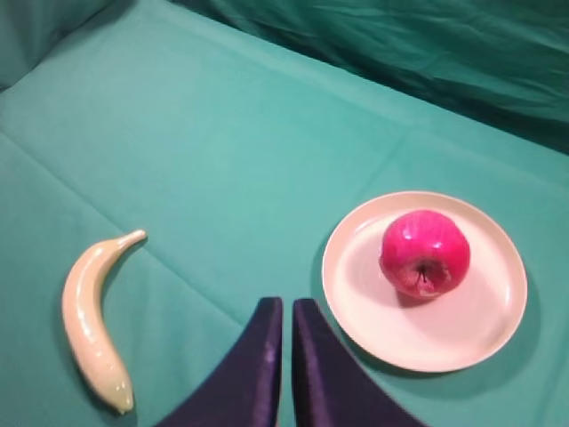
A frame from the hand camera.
Comparing the yellow plate seen at (x=462, y=338) with the point at (x=40, y=271), the object at greater depth is the point at (x=40, y=271).
The estimated depth of the apple seen at (x=426, y=253) from the camera is 37.2 cm.
The depth of the point at (x=396, y=147) is 54.0 cm.
As the crow flies, the yellow plate seen at (x=462, y=338) to the point at (x=396, y=147) is 23.9 cm.
A string stretched from the apple seen at (x=426, y=253) to the point at (x=302, y=295) would measure 13.5 cm.
In camera coordinates, the point at (x=100, y=407) has a depth of 40.5 cm.
The straight-line distance between the point at (x=100, y=407) and the point at (x=536, y=48) is 54.6 cm.
